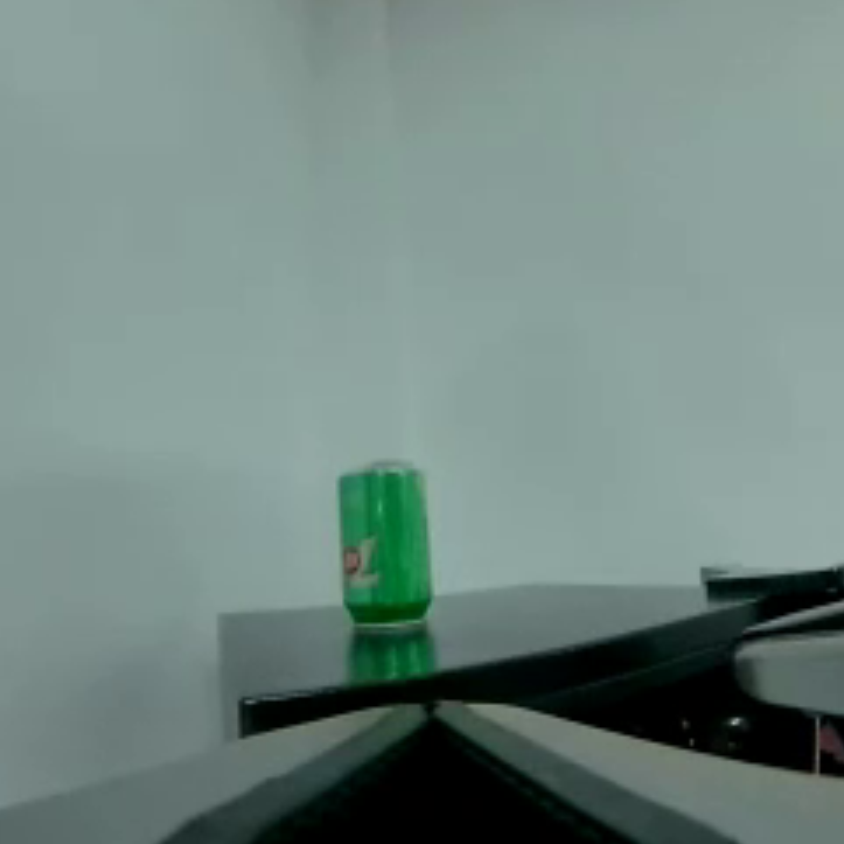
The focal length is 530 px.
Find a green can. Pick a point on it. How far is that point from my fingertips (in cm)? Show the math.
Where the fingertips would meet: at (446, 672), depth: about 11.0 cm
Green can: at (383, 548), depth: about 34.8 cm
Ahead = object depth - fingertip depth = 34.8 - 11.0 = 23.8 cm
Right of the fingertips: about -2.6 cm
Down from the fingertips: about 2.6 cm
Total distance = sqrt(ahead^2 + right^2 + down^2) = sqrt(23.8^2 + (-2.6)^2 + 2.6^2) = 24.1 cm
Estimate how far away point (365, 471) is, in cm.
36.2
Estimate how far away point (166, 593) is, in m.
0.486
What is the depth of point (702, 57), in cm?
81.6
